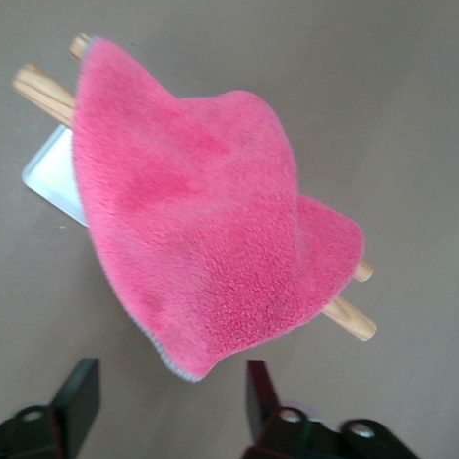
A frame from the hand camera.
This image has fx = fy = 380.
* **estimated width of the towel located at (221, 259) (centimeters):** 15
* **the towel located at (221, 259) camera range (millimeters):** 163
